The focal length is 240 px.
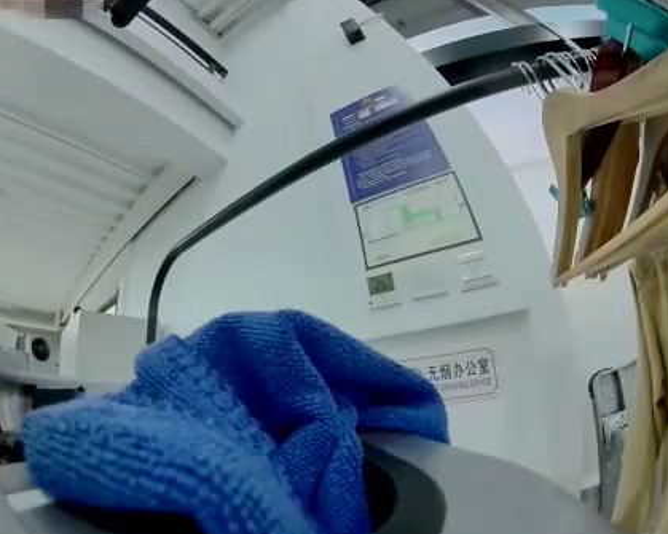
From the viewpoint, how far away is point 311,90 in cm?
102.8

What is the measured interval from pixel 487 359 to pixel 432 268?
249 mm

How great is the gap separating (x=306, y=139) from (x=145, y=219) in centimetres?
144.0

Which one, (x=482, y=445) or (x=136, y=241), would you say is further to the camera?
(x=136, y=241)

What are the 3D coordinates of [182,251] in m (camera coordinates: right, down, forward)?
(-0.313, -0.040, 0.446)

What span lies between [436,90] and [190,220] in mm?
1304

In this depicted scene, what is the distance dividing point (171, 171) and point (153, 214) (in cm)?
36.1

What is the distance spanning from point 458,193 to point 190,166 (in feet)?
4.286

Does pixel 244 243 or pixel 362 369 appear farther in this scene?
pixel 244 243

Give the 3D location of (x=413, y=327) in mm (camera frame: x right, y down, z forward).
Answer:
(192, 141, 555)

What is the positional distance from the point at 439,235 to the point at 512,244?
17.4 centimetres

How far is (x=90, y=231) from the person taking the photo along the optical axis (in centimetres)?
165.0

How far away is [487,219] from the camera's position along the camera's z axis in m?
0.548

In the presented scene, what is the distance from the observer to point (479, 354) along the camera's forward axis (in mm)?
504

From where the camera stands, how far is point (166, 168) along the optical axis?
1402 millimetres

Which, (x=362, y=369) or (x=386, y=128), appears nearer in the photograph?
(x=362, y=369)

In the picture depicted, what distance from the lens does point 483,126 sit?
612mm

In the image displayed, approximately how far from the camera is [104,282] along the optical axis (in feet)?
6.879

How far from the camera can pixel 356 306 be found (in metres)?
0.639

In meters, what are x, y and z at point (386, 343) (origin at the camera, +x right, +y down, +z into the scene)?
(0.139, 0.195, 0.600)

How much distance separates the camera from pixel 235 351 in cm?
7.1

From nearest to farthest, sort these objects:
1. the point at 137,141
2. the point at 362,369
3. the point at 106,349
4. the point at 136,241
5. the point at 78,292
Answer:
the point at 362,369, the point at 106,349, the point at 137,141, the point at 136,241, the point at 78,292

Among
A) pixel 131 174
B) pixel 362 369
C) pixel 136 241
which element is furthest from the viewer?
pixel 136 241
